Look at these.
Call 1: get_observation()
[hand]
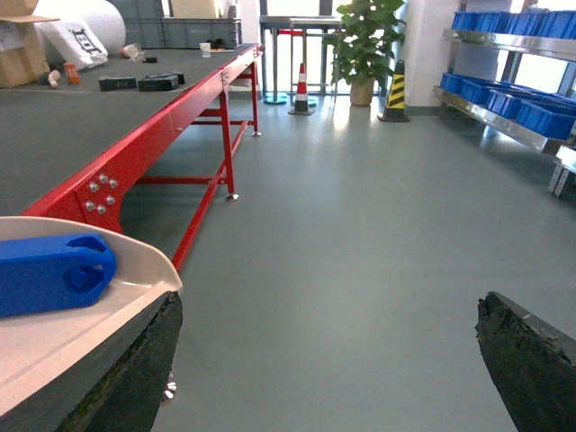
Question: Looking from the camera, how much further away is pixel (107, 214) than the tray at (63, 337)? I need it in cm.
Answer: 52.7

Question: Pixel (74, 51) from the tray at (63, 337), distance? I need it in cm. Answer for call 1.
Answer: 207.6

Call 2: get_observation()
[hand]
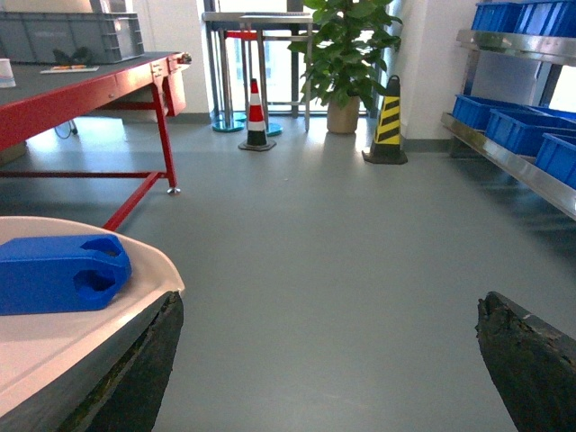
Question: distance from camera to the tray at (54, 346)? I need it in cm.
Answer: 23.4

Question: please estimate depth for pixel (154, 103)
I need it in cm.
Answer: 207.9

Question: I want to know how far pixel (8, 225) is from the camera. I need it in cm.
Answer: 29.0

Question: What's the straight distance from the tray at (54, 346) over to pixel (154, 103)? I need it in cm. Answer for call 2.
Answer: 210.7

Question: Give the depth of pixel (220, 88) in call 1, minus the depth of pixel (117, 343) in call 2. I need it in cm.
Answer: 182.2

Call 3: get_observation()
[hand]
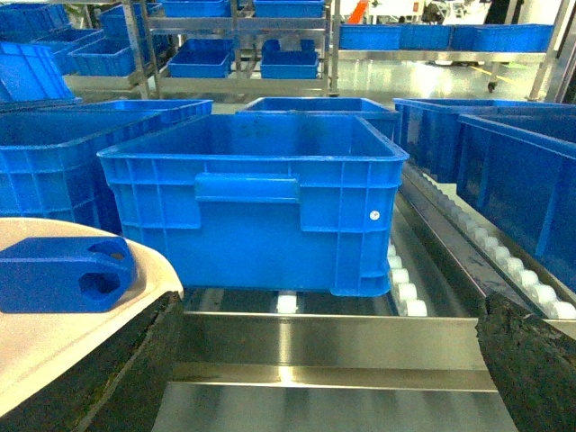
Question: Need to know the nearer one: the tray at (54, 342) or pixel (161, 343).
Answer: pixel (161, 343)

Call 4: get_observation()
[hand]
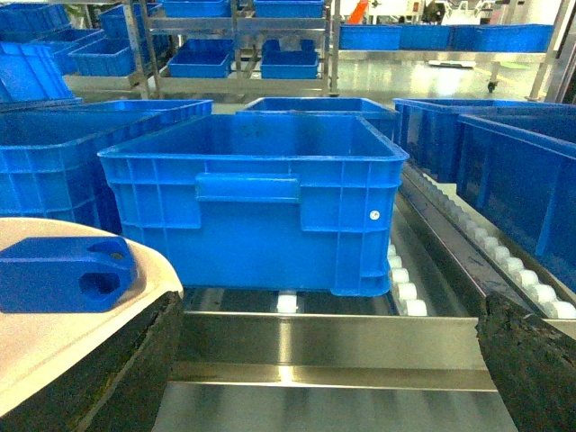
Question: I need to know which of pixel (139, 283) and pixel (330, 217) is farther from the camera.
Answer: pixel (330, 217)

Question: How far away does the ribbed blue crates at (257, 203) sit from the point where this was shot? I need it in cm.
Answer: 37.5

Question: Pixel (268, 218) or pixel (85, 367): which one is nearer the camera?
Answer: pixel (85, 367)

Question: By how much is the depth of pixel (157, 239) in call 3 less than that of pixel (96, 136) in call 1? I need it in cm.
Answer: 53.1

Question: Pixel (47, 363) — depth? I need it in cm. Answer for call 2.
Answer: 22.1

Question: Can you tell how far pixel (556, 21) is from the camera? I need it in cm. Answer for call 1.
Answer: 232.5

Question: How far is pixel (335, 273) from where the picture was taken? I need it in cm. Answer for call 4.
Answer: 40.7

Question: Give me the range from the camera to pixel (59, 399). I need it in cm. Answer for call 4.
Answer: 6.3

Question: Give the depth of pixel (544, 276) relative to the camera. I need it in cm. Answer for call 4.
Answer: 51.4

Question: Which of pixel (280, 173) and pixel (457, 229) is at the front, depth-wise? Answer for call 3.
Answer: pixel (280, 173)

